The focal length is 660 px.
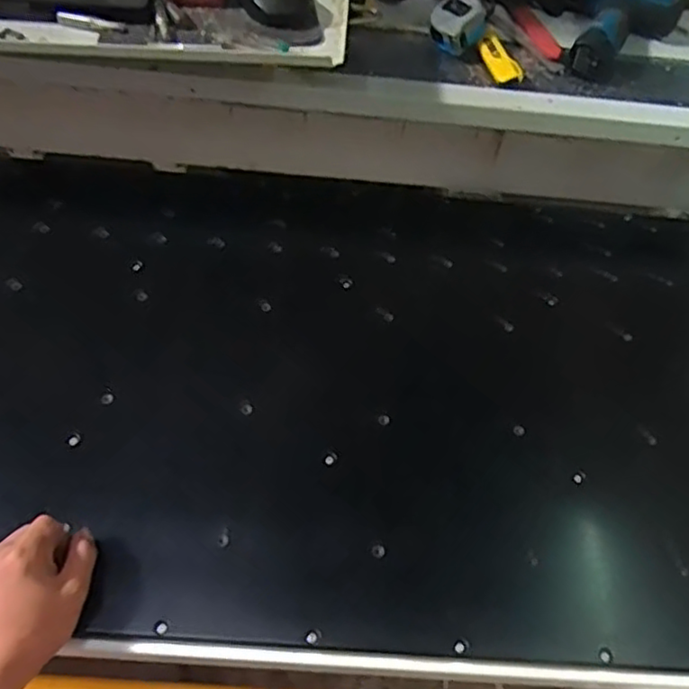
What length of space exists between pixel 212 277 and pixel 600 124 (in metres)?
0.502

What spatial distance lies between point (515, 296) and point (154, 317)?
42.7cm

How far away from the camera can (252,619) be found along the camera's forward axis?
56.7cm

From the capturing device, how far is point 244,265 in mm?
814

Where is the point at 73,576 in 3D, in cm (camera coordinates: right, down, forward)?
(-21.9, 18.9, 53.8)

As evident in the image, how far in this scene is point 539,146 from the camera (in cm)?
115.2

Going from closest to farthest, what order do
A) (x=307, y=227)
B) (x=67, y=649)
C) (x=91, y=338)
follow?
(x=67, y=649) < (x=91, y=338) < (x=307, y=227)

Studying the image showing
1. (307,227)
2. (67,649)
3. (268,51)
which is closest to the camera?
(67,649)

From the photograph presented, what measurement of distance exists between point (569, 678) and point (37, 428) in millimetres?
562

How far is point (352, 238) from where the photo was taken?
0.842 metres

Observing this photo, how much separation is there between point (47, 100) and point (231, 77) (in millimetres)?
680

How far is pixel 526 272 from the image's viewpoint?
0.824 m

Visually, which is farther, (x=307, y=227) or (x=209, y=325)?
(x=307, y=227)

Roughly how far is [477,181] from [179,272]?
25.31 inches

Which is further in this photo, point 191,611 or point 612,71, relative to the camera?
point 612,71

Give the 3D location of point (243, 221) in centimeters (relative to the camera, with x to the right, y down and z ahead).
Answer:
(-12.7, -15.5, 86.1)

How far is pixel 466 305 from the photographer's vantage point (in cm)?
79.4

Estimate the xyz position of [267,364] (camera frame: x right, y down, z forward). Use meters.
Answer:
(-0.085, 0.024, 0.748)

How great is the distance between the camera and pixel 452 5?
0.830 meters

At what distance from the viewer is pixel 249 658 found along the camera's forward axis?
55.1 centimetres

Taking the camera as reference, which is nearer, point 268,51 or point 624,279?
point 268,51

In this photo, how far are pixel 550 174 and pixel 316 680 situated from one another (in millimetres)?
927

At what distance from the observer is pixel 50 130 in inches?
55.36
